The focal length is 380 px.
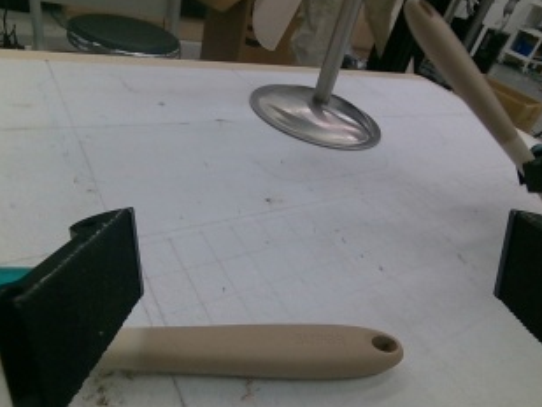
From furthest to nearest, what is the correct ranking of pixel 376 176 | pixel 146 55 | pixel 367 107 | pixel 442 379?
pixel 146 55, pixel 367 107, pixel 376 176, pixel 442 379

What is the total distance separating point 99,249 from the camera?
3.10 inches

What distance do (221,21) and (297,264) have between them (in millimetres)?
1750

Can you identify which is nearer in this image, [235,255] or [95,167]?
[235,255]

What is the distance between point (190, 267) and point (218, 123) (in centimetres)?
17.8

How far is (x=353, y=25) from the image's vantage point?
1.218ft

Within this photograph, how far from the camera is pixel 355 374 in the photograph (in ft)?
0.558

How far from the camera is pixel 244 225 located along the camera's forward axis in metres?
0.245

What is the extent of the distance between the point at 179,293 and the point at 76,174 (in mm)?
114

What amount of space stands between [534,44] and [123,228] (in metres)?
4.548

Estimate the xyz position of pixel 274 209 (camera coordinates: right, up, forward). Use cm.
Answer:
(0.3, -0.4, 26.6)

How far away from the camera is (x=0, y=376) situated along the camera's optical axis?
0.447 ft

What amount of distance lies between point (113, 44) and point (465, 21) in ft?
10.499

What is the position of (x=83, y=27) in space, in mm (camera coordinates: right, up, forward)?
(-524, 493, 1074)

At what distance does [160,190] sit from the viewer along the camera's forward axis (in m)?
0.253

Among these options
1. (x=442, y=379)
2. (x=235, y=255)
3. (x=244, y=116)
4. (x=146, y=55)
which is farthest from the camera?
(x=146, y=55)

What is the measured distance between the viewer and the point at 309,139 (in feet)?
1.195

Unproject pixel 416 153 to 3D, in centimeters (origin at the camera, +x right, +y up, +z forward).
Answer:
(15.7, 5.4, 40.5)

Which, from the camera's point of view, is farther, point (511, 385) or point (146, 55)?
point (146, 55)

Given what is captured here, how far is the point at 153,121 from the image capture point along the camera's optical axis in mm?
322

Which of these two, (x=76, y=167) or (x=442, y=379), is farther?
(x=76, y=167)

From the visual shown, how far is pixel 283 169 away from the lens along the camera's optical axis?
311mm

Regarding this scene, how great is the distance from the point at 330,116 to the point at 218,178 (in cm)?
18.1
